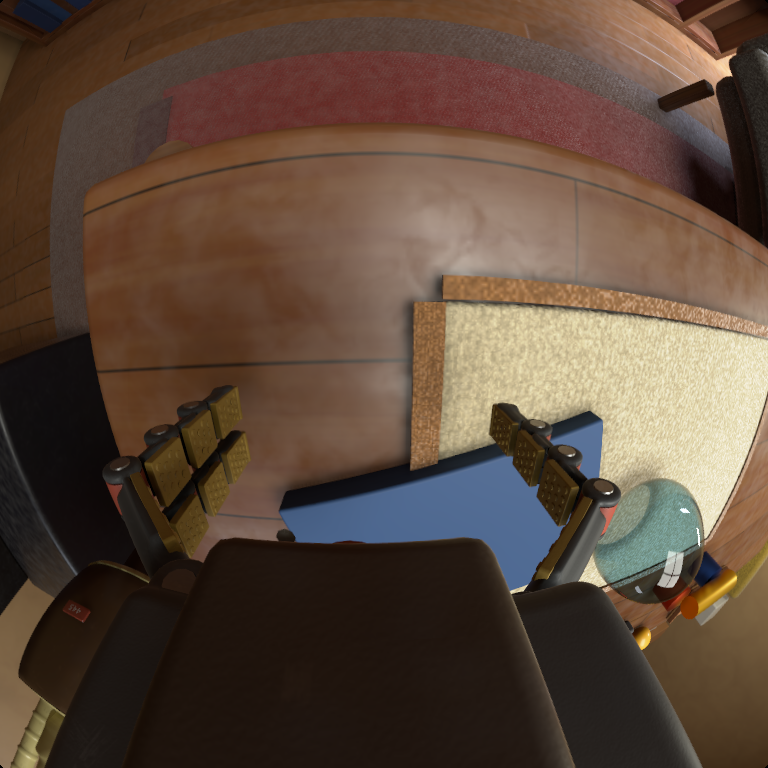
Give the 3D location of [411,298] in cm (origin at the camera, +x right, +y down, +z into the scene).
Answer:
(1.8, -5.5, 20.6)

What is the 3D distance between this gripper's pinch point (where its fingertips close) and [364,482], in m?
0.085

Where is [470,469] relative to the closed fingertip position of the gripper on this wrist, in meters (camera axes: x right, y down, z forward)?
(0.069, 0.040, 0.049)

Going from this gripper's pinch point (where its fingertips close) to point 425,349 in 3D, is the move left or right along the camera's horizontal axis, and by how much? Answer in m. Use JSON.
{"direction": "right", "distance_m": 0.035}

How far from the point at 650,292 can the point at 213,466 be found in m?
0.336

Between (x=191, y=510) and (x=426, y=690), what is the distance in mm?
119

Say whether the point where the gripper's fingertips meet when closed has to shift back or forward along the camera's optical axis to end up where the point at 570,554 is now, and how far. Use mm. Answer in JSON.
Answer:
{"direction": "back", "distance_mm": 101}

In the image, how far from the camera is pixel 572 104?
0.721 m

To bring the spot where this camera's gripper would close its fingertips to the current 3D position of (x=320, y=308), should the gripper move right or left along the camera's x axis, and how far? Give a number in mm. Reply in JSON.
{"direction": "left", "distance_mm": 32}

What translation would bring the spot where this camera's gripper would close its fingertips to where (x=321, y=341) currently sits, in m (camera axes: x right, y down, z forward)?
(-0.033, -0.048, 0.045)

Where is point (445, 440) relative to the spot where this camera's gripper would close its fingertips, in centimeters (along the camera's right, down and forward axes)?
(5.3, 2.1, 6.2)

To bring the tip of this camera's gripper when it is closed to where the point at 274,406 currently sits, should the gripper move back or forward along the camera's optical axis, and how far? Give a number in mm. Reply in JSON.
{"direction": "forward", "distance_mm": 58}

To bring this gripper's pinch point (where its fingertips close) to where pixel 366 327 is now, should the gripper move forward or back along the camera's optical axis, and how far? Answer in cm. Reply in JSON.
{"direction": "forward", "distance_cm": 4.3}

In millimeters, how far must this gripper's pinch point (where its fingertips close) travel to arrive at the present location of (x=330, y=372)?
65

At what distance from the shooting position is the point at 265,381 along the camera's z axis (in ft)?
0.720

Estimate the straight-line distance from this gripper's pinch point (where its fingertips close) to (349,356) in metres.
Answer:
0.064

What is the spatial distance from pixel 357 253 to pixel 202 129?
3.578 ft

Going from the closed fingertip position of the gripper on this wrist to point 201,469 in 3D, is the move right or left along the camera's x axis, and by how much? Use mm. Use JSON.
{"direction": "left", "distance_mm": 73}

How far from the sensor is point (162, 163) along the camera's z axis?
6.41 inches

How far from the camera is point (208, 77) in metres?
0.649
